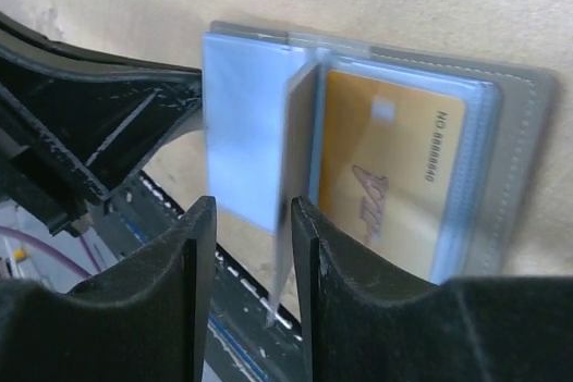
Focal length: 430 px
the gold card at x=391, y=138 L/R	right
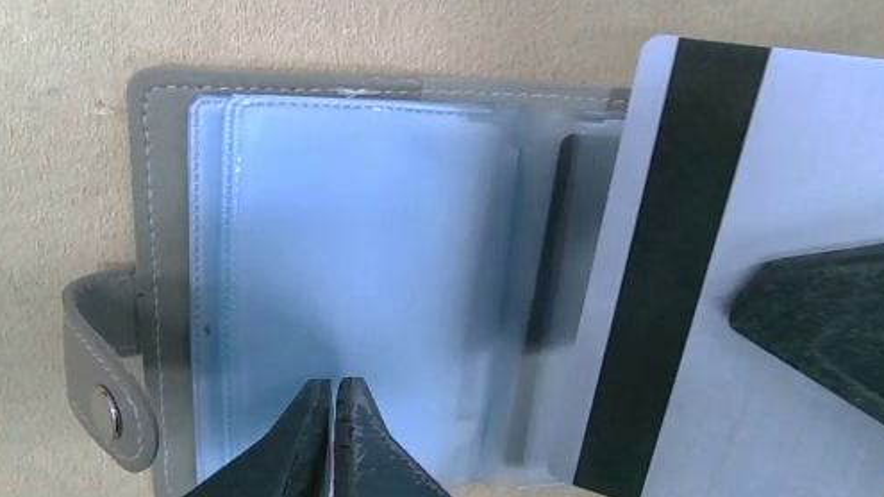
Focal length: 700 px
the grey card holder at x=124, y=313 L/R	left
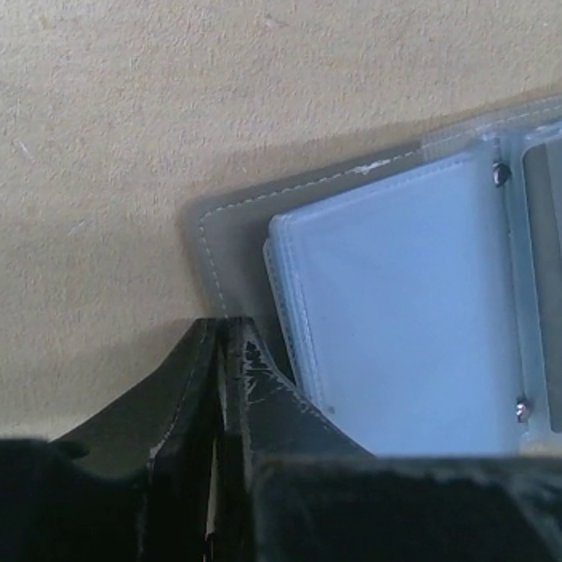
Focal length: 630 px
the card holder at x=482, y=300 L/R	right
